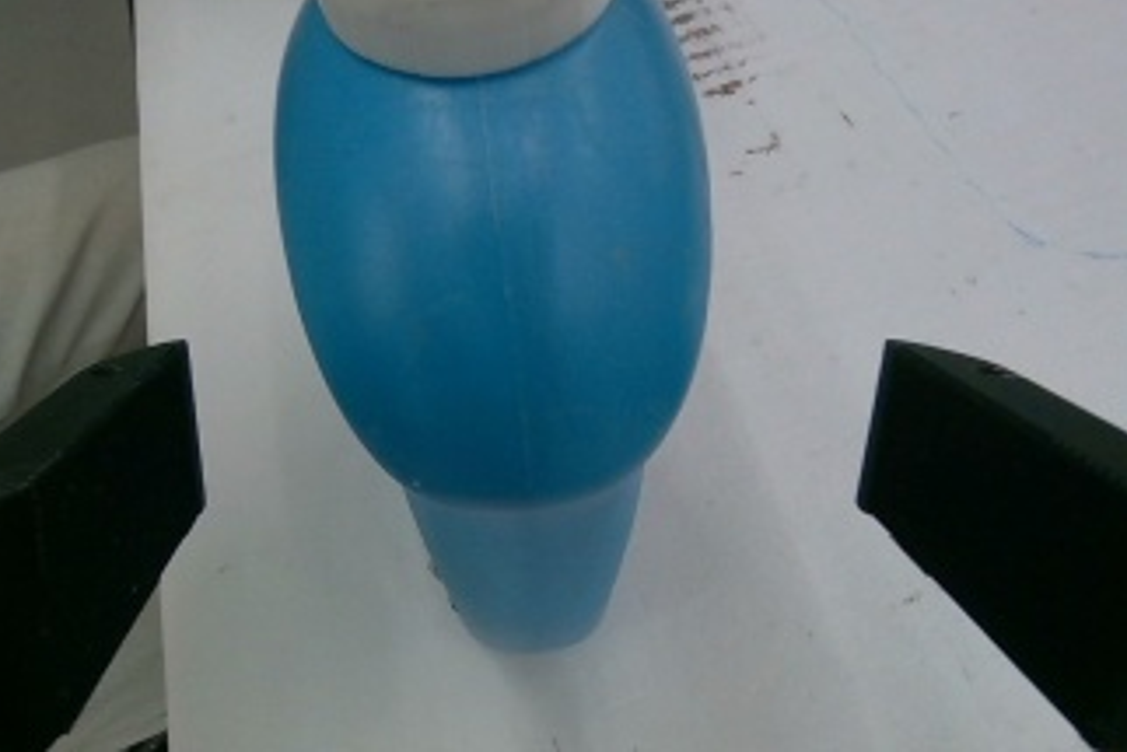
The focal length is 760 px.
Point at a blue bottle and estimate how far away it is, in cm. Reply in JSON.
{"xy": [495, 197], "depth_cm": 7.7}
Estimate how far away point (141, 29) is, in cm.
36.5
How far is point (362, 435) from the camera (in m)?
0.09
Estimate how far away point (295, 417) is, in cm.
25.4
